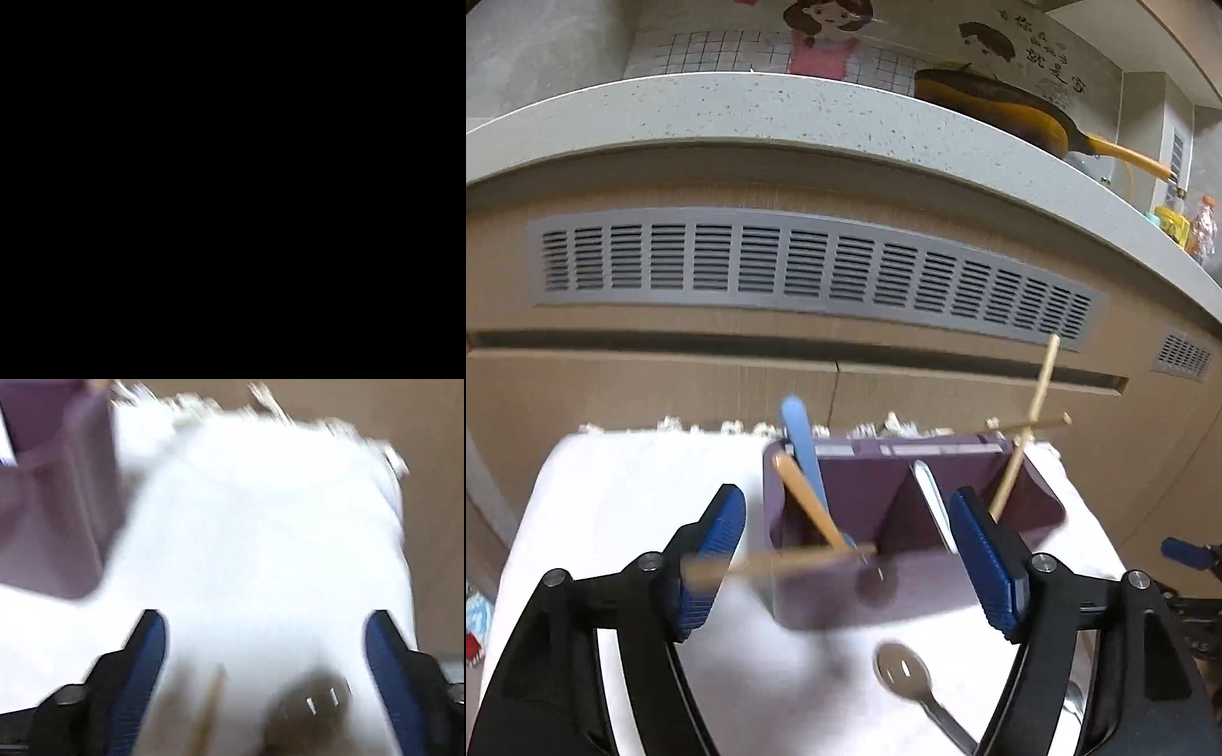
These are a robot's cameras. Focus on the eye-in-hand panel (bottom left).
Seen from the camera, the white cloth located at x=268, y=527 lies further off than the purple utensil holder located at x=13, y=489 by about eleven centimetres.
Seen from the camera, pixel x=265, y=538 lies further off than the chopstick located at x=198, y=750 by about eight centimetres.
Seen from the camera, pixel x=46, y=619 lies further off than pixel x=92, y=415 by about four centimetres.
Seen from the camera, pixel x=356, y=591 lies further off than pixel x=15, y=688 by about four centimetres.
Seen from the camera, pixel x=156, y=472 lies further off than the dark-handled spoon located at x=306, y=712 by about ten centimetres.
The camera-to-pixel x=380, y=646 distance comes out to ten centimetres.
